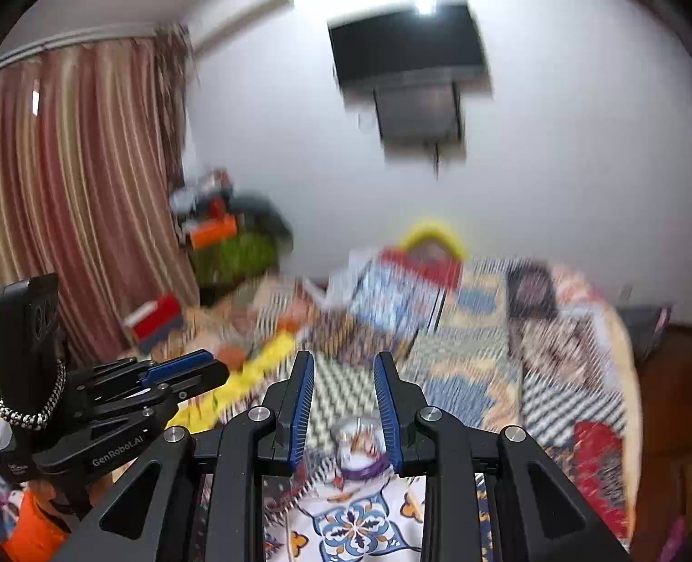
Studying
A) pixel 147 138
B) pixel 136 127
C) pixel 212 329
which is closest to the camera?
pixel 212 329

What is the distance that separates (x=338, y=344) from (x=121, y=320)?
155.7cm

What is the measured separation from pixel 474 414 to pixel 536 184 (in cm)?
121.6

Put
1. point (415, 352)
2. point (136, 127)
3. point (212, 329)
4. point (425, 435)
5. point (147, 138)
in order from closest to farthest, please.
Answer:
point (425, 435), point (415, 352), point (212, 329), point (136, 127), point (147, 138)

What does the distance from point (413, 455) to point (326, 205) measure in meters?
1.639

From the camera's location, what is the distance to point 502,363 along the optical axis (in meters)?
0.422

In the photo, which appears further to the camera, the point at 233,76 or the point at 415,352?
the point at 233,76

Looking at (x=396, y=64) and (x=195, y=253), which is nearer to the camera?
(x=396, y=64)

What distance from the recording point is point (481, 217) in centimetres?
127.3

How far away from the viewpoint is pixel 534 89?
0.849 m

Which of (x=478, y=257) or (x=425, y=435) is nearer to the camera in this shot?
(x=425, y=435)

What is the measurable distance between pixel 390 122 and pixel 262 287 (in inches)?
38.61

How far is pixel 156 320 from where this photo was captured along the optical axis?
1.056 m

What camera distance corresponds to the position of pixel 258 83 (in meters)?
1.404

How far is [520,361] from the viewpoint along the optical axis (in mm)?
429

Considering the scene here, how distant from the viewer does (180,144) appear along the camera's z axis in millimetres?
1722

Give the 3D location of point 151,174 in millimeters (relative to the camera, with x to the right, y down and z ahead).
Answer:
(-1291, -732, 1460)

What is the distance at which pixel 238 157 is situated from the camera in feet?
5.626

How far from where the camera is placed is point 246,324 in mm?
1052

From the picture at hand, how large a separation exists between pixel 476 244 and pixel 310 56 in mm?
1397

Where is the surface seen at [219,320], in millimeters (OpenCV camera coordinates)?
(-492, 151, 1011)

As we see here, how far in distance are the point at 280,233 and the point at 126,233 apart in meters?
1.051

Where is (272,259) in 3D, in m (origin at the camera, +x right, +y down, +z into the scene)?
(-0.501, -0.146, 1.872)
